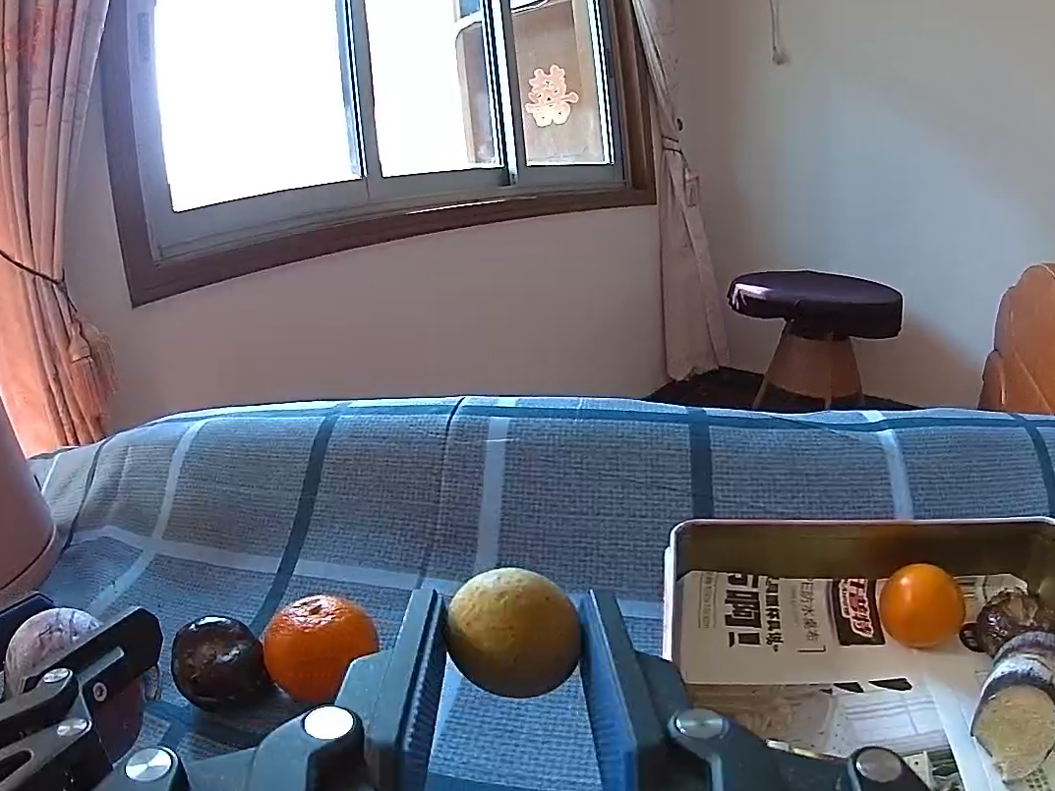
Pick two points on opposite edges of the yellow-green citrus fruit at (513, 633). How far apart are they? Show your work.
True size ≈ 2.5 cm
Edge pixels: (513, 567), (513, 698)
Size in pixels = 698 − 567 = 131 px
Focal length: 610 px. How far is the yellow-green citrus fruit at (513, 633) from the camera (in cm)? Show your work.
Depth = focal length × true size ÷ size in pixels = 610 × 2.5 ÷ 131 = 11.6 cm
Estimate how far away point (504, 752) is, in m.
0.198
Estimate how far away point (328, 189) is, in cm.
124.9
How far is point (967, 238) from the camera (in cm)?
162.8
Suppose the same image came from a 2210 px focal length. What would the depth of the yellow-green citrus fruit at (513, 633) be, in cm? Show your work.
Depth = focal length × true size ÷ size in pixels = 2210 × 2.5 ÷ 131 = 42.2 cm
